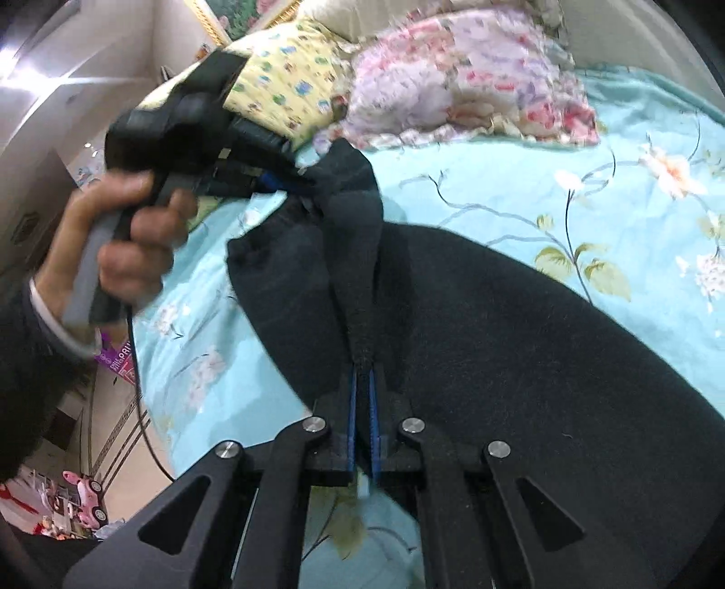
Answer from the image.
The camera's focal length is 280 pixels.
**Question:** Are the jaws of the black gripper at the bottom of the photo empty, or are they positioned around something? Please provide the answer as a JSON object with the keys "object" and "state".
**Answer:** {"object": "black gripper at the bottom", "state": "positioned around a fold of dark fabric"}

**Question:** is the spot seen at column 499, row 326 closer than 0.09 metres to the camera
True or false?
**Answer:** false

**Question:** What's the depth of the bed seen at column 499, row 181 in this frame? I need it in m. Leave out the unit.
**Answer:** 0.24

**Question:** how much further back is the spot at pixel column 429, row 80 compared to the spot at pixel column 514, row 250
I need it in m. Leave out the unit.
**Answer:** 0.11

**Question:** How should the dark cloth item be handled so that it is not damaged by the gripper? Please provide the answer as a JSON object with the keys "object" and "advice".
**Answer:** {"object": "dark cloth item", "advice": "Grip the fabric gently but securely, lift it slowly, and avoid pulling it sharply so that it does not stretch or tear."}

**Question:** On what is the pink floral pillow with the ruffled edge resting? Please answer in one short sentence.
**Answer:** The pink floral pillow is resting on the bed.

